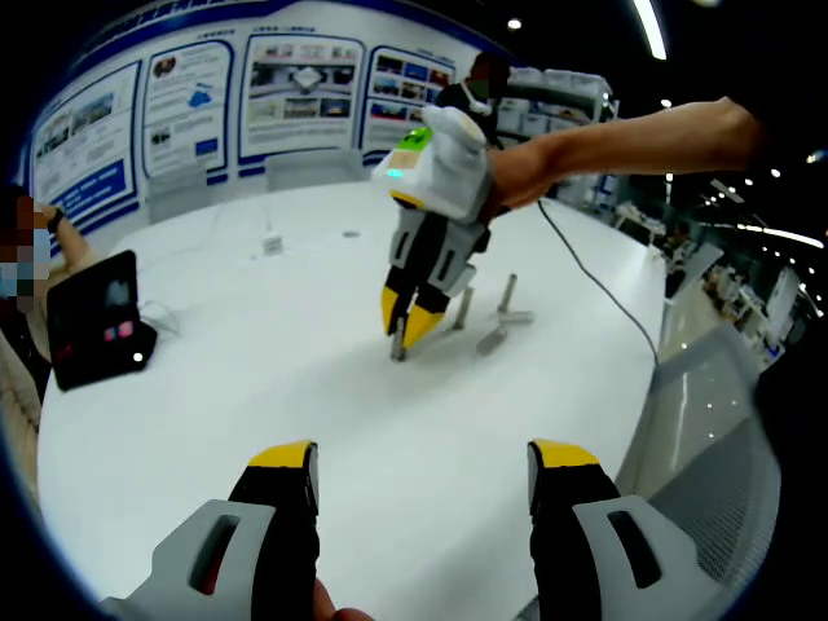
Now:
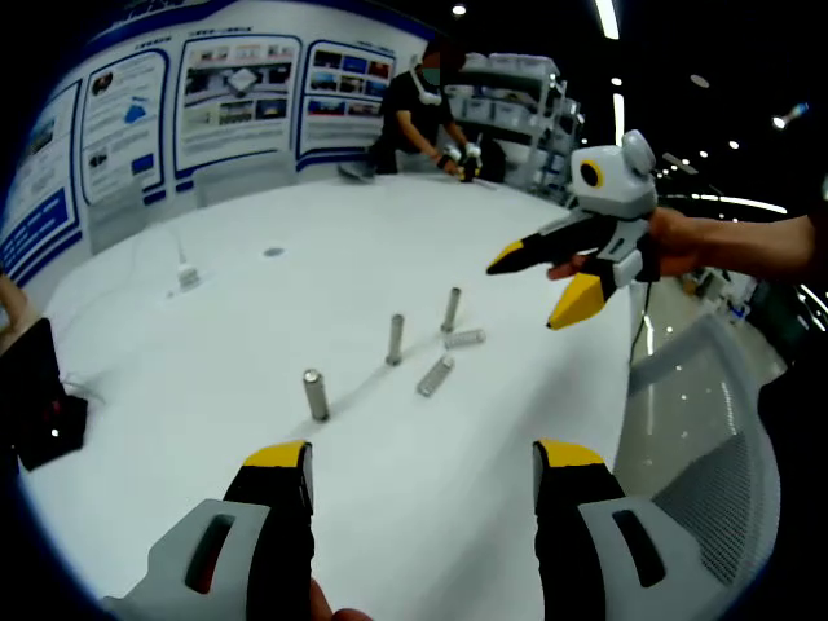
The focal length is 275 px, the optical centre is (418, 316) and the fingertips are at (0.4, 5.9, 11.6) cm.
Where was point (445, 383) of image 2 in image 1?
[499, 348]
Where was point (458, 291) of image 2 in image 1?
[515, 277]
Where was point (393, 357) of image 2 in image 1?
[459, 323]
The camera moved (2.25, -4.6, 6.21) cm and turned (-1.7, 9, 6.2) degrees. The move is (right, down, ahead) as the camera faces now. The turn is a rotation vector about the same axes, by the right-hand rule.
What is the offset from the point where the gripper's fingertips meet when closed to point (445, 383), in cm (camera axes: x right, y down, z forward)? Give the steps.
Match in image 1: (499, 348)
Lens distortion: small
Without the rotation = (499, 348) rotated by (1.7, -9, -6.2) degrees = (456, 333)
Shift in y = 333 − 383 = -50 px
Pixels from centre = 333 − 316 = 17 px
Depth = (focal length × move down − pixels from centre × move ahead) / shift = (275 × (-4.6) − 17 × 6.21) / (-50) = (-1265 − 105.57) / (-50) = -1370.57 / (-50) = 27.4 cm
Right of the camera ≈ 2.8 cm
Down from the camera ≈ 6.8 cm
Offset = (right, down, depth) − fingertips = (2.8, 6.8, 27.4) − (0.4, 5.9, 11.6) = (2.4, 0.9, 15.8) cm
Is that point where the fingertips would close? no
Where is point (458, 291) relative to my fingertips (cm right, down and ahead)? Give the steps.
Match in image 1: (515, 277)
Lens distortion: too large to triangulate
Depth ≈ 30.3 cm
Right of the camera = (x − centre x) × depth / focal length = (458 − 418) × 30.3 / 275 = 4.4 cm
Down from the camera = (y − centre y) × depth / focal length = (291 − 316) × 30.3 / 275 = -2.8 cm
Offset = (right, down, depth) − fingertips = (4.4, -2.8, 30.3) − (0.4, 5.9, 11.6) = (4.0, -8.7, 18.7) cm
Is that point where the fingertips would close? no
